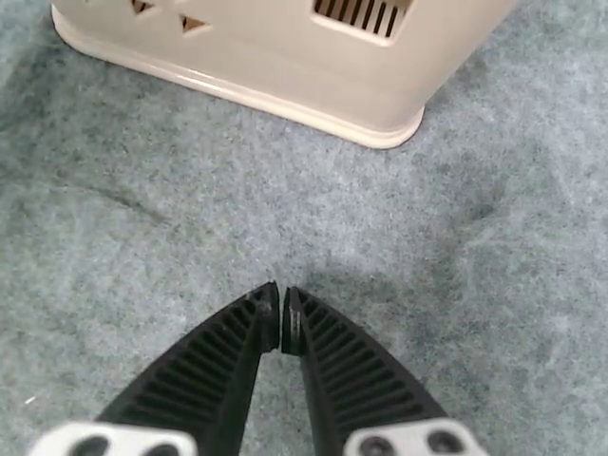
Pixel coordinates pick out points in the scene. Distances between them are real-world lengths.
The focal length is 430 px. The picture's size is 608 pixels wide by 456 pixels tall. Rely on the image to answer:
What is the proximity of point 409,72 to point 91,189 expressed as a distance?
0.111 metres

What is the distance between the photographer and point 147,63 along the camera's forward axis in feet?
0.511

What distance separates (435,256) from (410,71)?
69mm

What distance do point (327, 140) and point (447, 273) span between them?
0.068 m

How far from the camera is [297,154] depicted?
0.162 metres

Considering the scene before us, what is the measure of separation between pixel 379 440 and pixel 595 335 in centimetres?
13.0

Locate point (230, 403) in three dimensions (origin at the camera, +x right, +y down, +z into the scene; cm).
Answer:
(-1.6, 3.4, 8.4)

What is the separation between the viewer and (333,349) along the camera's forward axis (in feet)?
0.328

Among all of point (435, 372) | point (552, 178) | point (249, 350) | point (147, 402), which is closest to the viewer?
point (147, 402)

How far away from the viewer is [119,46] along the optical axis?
0.153 m

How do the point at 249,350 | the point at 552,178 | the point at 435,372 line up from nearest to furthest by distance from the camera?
the point at 249,350, the point at 435,372, the point at 552,178

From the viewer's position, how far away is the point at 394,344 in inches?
5.90

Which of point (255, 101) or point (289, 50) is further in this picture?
point (255, 101)

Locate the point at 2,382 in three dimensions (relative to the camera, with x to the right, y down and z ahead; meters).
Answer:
(-0.096, 0.047, 0.131)

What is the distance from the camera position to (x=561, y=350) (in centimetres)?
15.8

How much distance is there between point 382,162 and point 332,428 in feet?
0.362

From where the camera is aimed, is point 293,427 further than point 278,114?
No

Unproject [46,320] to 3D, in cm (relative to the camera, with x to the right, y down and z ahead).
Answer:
(-8.5, 2.9, 13.7)

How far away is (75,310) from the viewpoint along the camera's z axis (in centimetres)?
13.9

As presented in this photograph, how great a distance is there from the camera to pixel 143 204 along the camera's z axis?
0.149 meters

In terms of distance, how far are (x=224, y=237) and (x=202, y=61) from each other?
61 mm

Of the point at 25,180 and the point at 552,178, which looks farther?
the point at 552,178

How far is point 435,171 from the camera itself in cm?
16.8
